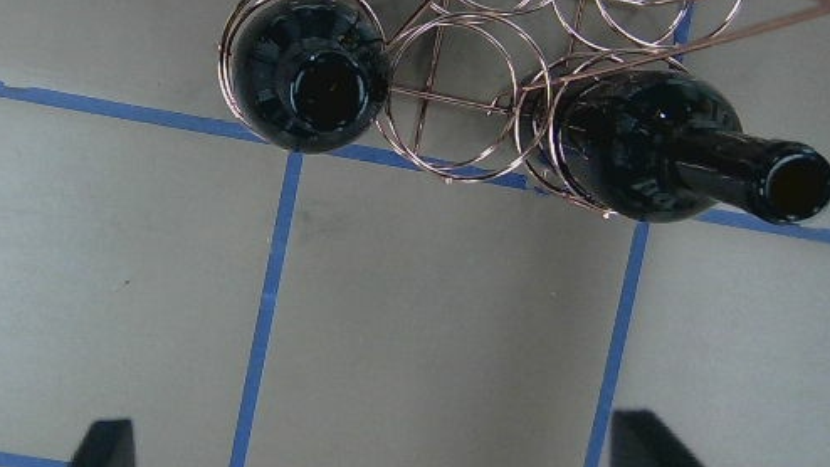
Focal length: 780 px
Q1. If you want to line up with the bottle at pixel (651, 143), is it a left or a right move? Reply in plain English.
A1. Horizontally, the bottle at pixel (651, 143) is offset from the gripper to the right.

Q2. What is the distance between the camera and the bottle at pixel (651, 143)? Reply in plain English.
A2. In camera coordinates, the bottle at pixel (651, 143) has a depth of 0.33m.

